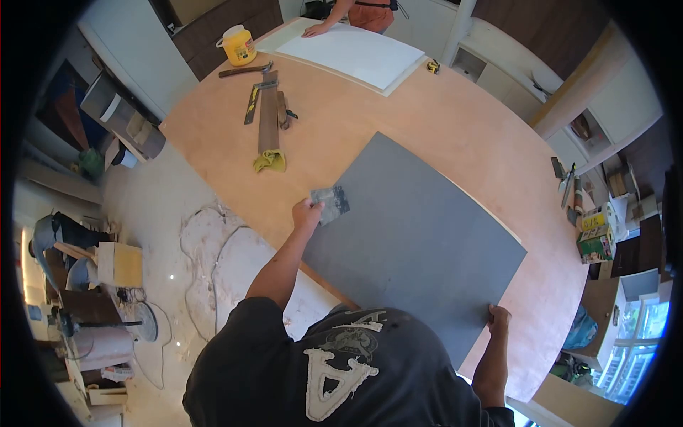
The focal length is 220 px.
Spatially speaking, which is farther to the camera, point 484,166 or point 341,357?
point 484,166

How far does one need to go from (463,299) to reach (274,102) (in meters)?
1.03

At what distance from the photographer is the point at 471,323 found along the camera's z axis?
0.58m

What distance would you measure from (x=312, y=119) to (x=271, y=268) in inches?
22.61

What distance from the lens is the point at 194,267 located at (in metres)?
1.37

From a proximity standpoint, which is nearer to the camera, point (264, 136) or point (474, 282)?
point (474, 282)

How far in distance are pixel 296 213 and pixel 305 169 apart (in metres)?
0.18

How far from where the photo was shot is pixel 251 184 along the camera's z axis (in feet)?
2.28

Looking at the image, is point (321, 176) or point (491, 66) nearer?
point (321, 176)

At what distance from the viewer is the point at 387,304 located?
1.928ft

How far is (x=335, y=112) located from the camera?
77.3cm

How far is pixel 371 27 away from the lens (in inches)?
39.95

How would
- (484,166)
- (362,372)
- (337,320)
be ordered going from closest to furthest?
(362,372), (337,320), (484,166)

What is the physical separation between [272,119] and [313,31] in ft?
2.34

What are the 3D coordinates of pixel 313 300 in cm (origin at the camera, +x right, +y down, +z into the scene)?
(-22.0, 54.0, 138.3)

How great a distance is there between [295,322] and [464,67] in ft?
9.64

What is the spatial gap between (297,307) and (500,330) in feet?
4.02

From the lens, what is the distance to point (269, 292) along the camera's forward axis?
0.41m

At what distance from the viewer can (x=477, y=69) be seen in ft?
5.26

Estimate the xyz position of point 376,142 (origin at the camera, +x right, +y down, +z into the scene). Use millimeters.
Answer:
(99, -257, 688)

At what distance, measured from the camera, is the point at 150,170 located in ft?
5.13

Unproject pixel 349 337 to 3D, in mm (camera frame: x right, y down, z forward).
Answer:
(3, 155, 258)

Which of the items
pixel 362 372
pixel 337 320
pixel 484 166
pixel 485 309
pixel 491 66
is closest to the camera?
pixel 362 372
